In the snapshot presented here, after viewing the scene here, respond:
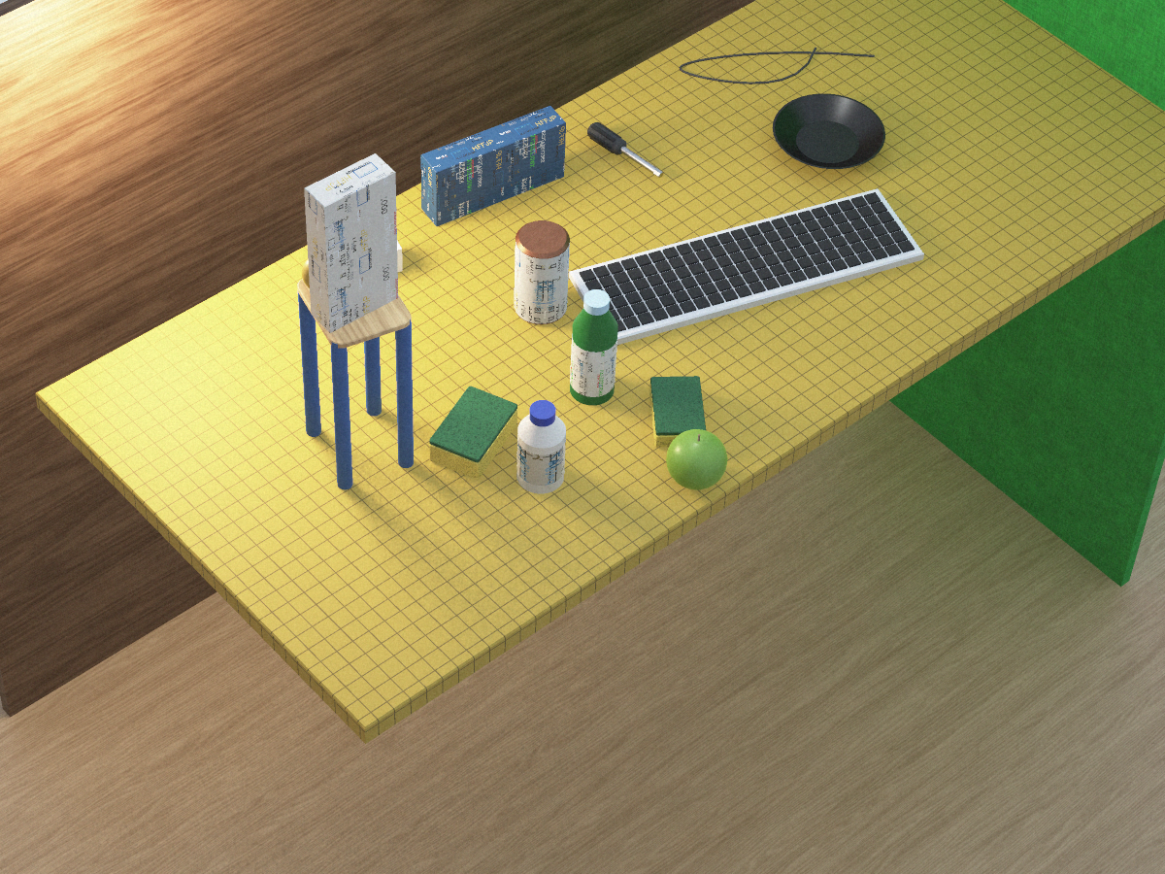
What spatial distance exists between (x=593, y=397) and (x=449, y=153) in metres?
0.393

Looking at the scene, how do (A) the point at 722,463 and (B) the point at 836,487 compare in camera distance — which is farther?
(B) the point at 836,487

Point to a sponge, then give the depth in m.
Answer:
[675,407], 3.280 m

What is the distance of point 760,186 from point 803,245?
0.434ft

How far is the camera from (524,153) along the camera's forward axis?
3511 millimetres

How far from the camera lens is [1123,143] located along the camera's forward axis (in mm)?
3667

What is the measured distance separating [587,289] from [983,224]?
53.4 centimetres

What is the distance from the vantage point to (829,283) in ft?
11.351

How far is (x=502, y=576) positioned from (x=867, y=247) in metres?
0.704

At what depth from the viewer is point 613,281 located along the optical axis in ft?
11.269

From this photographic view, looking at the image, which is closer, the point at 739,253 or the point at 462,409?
the point at 462,409

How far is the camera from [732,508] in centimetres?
439.0

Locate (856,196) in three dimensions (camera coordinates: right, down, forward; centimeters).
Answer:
(35.4, -31.0, 355.8)

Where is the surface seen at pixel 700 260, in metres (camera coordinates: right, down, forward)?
(0.149, -0.222, 3.469)

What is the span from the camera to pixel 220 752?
13.254 feet

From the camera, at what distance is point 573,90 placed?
13.413ft

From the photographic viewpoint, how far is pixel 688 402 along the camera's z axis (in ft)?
10.781

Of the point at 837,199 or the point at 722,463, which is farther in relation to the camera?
the point at 837,199
